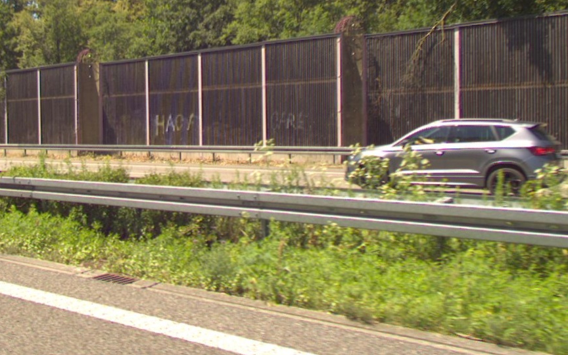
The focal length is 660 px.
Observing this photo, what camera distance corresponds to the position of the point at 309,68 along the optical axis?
94.4 feet

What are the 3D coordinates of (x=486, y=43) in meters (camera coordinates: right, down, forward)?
(7.37, -4.93, 26.13)

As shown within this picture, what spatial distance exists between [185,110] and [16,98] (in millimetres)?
13776

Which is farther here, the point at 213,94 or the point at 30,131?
the point at 30,131

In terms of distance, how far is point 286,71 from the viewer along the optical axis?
1160 inches

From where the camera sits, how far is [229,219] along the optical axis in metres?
8.13

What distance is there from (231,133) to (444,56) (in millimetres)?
10124

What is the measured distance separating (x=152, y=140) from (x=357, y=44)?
40.3 ft

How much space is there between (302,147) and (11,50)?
46823 mm

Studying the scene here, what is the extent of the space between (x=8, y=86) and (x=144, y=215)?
35973 millimetres

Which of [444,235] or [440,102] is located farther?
[440,102]

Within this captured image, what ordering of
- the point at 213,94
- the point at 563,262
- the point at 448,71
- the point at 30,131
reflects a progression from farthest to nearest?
the point at 30,131, the point at 213,94, the point at 448,71, the point at 563,262

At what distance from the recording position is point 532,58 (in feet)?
83.0

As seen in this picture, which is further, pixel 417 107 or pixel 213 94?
pixel 213 94

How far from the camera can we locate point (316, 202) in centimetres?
700

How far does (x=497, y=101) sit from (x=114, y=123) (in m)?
20.2

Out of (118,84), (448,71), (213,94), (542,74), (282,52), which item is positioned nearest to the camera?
(542,74)

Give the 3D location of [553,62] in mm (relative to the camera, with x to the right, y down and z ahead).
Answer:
(9182, -3967, 24885)

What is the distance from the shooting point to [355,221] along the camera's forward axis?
6.89 m

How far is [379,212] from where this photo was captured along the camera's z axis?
7.01 meters

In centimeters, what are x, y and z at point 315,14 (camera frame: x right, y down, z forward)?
(148, -782, 3276)

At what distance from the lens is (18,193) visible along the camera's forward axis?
9.50 m

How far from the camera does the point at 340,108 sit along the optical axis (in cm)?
2811
